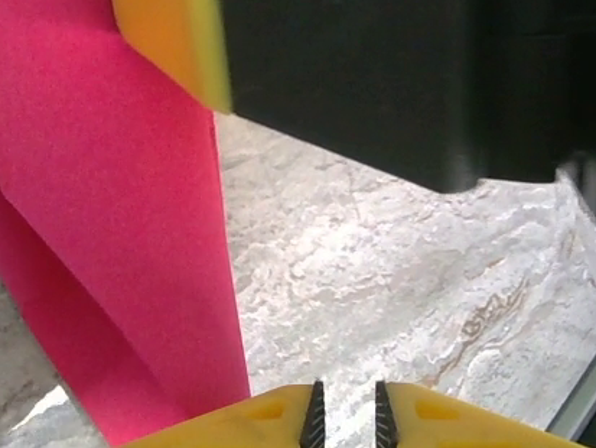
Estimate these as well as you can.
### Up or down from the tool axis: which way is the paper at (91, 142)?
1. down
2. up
2.

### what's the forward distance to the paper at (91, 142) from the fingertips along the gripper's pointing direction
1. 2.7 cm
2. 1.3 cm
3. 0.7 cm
1.

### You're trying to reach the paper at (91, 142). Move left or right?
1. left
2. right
1.

